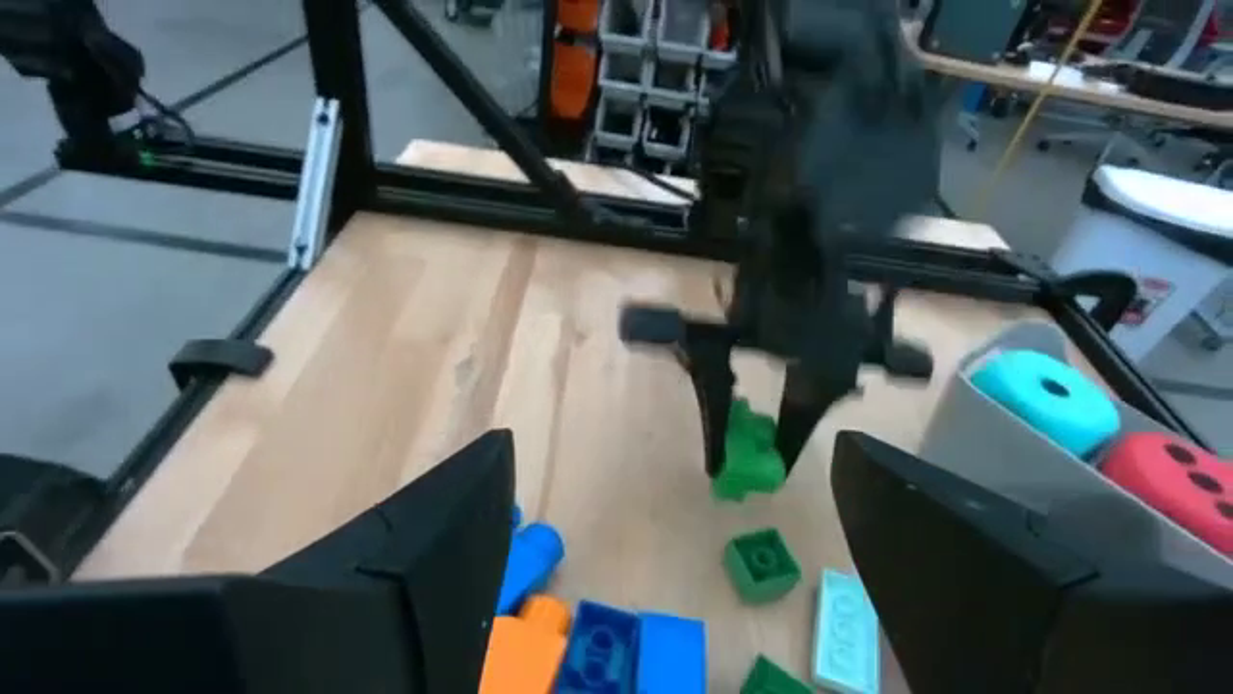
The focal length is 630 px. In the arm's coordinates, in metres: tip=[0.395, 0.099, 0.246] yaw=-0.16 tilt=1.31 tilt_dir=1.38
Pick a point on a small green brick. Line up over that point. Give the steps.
Small green brick: at (761, 561)
Going straight down, the gripper lands: below the picture
Gap right in the picture ≈ 0.093 m
Gap up in the picture ≈ 0.144 m
Picture right, in the arm's axes = (cos(yaw), sin(yaw)) = (cos(-0.16), sin(-0.16)) = (0.987, -0.159)
Picture up, in the arm's axes = (-sin(yaw), cos(yaw)) = (0.159, 0.987)
Move = gap right * picture right + gap up * picture up = 0.093 * (0.987, -0.159) + 0.144 * (0.159, 0.987) = (0.115, 0.127) m
Goal = tip + move = (0.395, 0.099) + (0.115, 0.127) = (0.510, 0.226) m
Distance to move = sqrt(0.115^2 + 0.127^2) = 0.171 m
Lined up before the move (within 0.02 m)? 0.171 >= 0.02, so no
